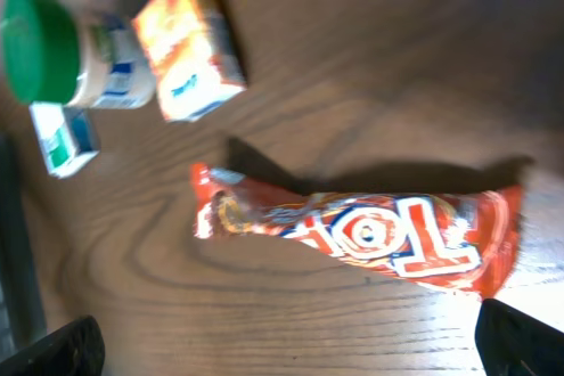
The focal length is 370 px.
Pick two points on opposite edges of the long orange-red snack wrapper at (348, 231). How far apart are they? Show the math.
Physical size: about 16.9 cm
Opposite edges: (196, 221), (517, 243)
Size in pixels = sqrt((517 - 196)^2 + (243 - 221)^2) = 322 px
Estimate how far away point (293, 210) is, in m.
0.191
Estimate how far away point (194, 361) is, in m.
0.312
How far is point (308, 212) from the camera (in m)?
0.181
